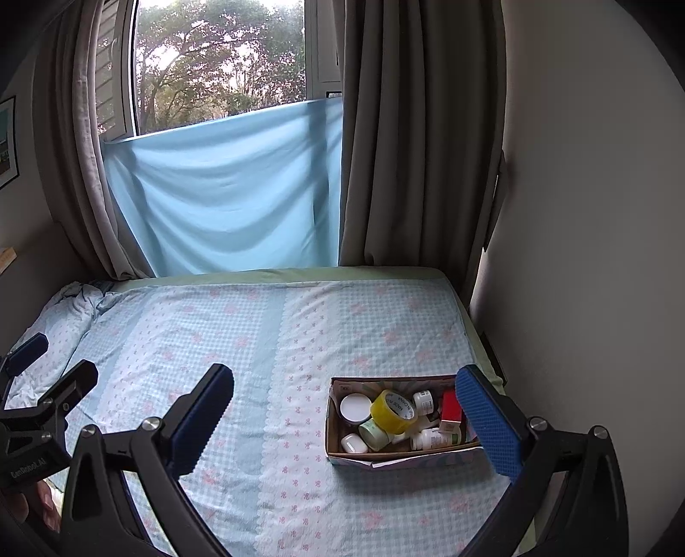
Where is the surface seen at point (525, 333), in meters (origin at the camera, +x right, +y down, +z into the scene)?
(0.573, 0.134, 0.675)

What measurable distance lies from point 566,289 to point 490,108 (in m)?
0.60

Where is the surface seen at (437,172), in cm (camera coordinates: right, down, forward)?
(32.4, -40.6, 79.6)

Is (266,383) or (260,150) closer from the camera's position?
(266,383)

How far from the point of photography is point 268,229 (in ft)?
3.71

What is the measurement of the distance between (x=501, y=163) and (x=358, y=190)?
501 mm

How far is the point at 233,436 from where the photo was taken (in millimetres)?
512

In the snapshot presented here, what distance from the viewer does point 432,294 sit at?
0.86 m

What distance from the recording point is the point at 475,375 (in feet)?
0.33

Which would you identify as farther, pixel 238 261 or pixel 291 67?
pixel 238 261

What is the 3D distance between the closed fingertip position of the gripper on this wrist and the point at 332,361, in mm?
570

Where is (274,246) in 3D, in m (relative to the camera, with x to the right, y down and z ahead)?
(-0.320, -0.210, 1.185)

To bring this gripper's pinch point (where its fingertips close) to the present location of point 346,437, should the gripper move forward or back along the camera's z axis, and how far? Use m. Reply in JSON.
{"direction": "forward", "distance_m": 0.374}

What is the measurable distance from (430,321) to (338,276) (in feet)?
1.20

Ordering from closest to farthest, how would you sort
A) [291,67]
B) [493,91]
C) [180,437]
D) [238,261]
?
[180,437]
[493,91]
[291,67]
[238,261]

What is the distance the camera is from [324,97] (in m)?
0.81

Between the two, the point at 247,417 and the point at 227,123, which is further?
the point at 227,123

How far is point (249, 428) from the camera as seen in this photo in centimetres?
53.2

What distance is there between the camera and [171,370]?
2.096ft

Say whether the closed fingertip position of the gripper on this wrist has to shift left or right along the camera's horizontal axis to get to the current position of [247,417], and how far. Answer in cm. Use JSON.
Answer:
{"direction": "left", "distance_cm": 23.4}

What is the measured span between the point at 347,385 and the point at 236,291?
22.27 inches

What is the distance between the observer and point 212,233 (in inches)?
44.13

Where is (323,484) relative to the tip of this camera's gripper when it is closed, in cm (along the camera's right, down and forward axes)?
(-4.1, 36.2, 30.6)

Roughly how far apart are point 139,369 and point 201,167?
83.8 centimetres

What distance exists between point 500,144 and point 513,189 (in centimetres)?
15.5

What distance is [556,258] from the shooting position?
0.52 metres

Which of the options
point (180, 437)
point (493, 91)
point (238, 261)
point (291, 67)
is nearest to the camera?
point (180, 437)
